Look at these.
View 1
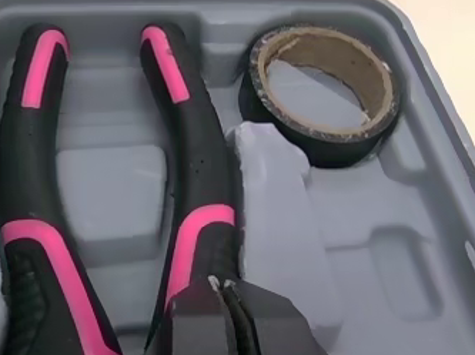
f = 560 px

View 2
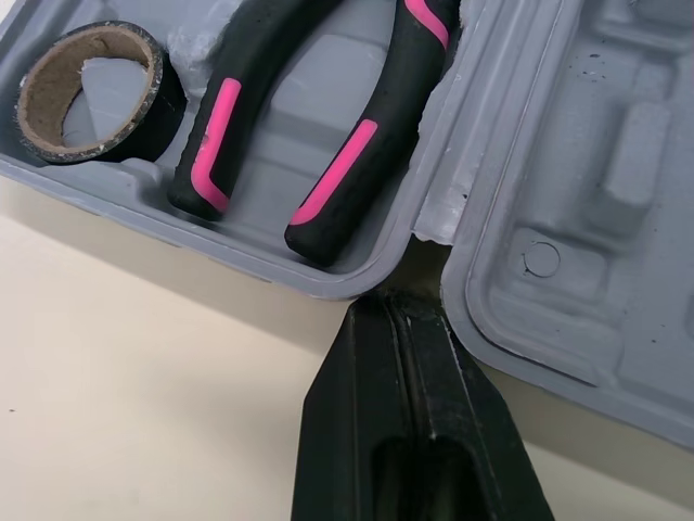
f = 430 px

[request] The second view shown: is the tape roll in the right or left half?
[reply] left
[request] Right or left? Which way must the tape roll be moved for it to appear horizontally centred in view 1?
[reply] left
